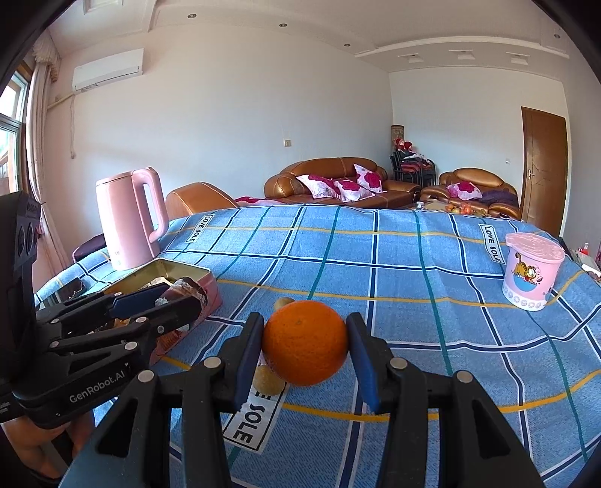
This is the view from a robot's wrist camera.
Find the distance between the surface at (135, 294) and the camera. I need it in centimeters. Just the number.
14.0
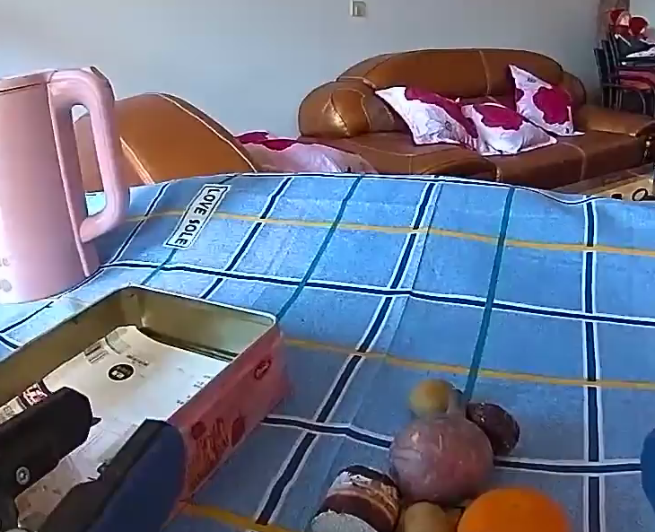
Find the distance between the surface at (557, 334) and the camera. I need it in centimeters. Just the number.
36.6
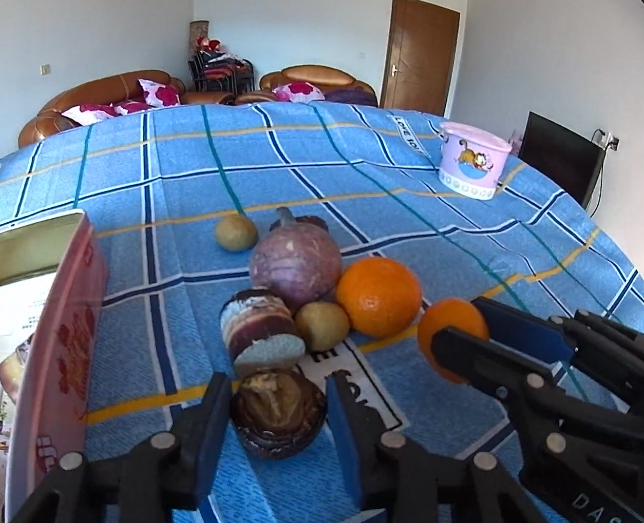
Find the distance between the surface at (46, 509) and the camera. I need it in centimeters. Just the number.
3.2
